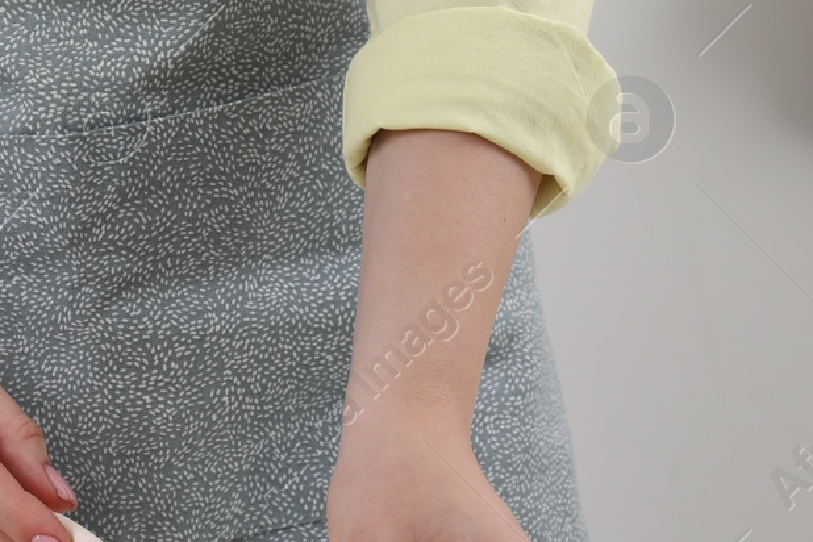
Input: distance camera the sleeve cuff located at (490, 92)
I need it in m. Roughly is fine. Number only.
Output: 1.1
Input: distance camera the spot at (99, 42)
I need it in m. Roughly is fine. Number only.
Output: 1.2
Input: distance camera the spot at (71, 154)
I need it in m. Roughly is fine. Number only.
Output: 1.2
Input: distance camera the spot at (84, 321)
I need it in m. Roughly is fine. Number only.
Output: 1.2
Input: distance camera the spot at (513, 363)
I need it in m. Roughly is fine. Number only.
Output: 1.3
